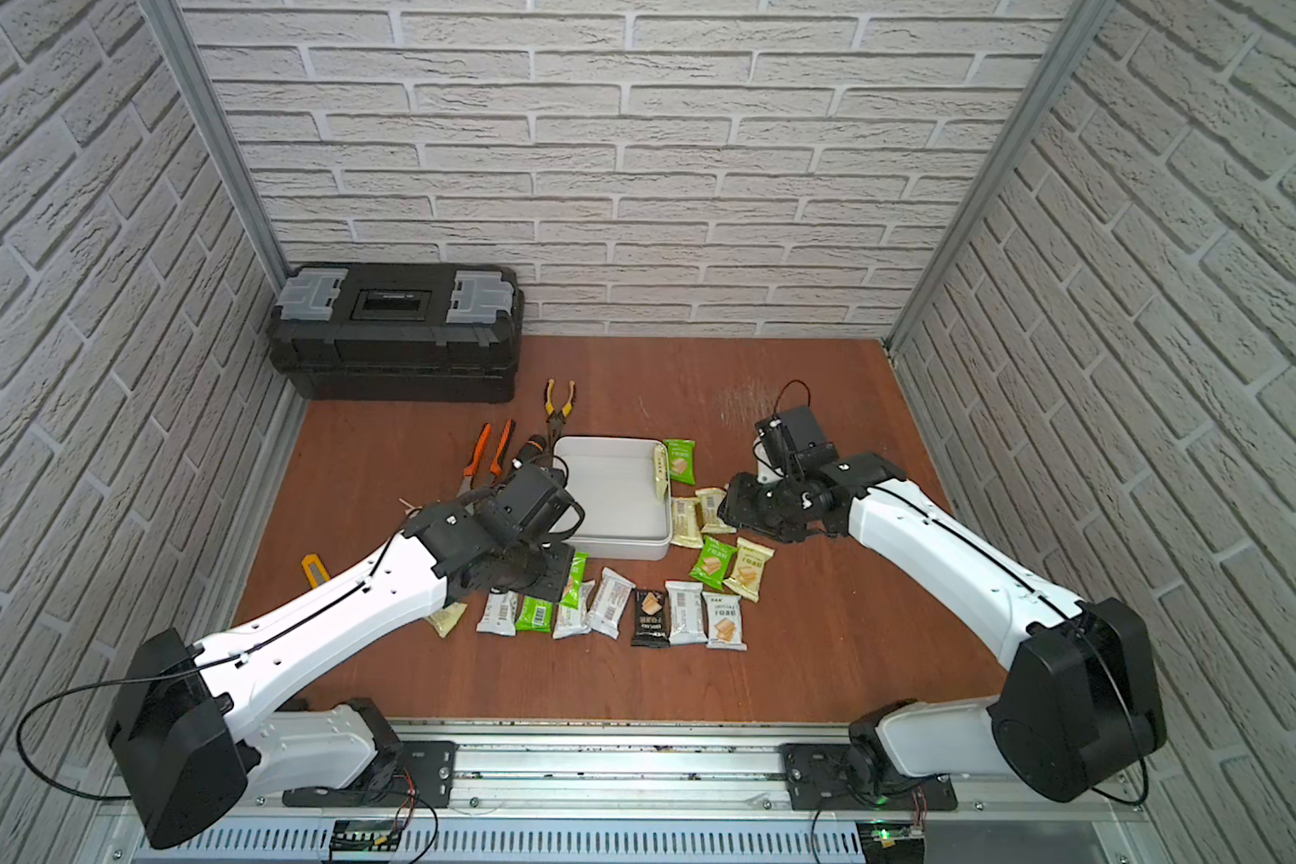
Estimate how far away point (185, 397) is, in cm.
87.6
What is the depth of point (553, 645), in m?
0.860
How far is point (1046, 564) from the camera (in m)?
0.878
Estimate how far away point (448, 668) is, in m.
0.844
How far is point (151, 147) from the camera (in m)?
0.801
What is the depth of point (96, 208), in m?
0.706
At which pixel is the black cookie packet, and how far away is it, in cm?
(651, 609), 87.3 cm
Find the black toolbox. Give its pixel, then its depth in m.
(414, 333), 1.003 m
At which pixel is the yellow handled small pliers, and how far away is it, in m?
(555, 424), 1.094 m
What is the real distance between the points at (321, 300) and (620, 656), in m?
0.737
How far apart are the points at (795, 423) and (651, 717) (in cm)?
43.2
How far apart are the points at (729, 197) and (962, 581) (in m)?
0.728
